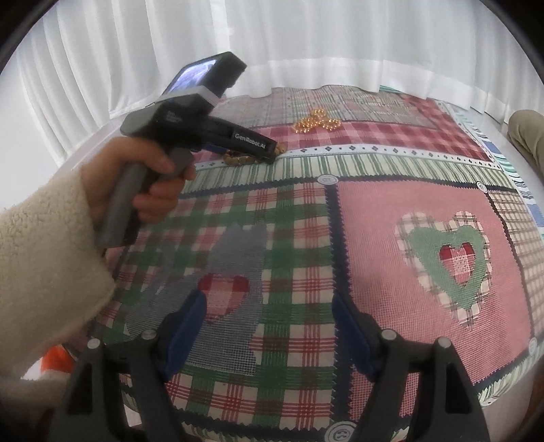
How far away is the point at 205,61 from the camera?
147 millimetres

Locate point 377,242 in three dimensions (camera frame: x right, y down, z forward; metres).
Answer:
(0.095, 0.007, 0.163)

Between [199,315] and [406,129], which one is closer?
[199,315]

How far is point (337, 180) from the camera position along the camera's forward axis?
8.53 inches

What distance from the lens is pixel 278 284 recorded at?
16.1 centimetres

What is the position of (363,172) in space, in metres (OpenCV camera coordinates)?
(0.111, -0.073, 0.219)

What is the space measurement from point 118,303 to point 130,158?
14.8 centimetres

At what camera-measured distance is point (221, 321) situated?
14.9 centimetres

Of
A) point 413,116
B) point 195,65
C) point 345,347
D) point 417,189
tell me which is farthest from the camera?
point 413,116

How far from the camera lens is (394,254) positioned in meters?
0.153

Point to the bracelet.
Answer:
(237, 158)

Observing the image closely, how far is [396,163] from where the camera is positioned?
220 millimetres

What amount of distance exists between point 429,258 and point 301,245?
120 mm

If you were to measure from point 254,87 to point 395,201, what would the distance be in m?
0.441

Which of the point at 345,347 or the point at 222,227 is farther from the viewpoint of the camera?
the point at 222,227

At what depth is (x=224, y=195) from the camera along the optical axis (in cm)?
23.8

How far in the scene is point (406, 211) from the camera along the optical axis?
0.176 meters

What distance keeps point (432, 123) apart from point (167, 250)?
0.518 m

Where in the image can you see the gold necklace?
(314, 122)
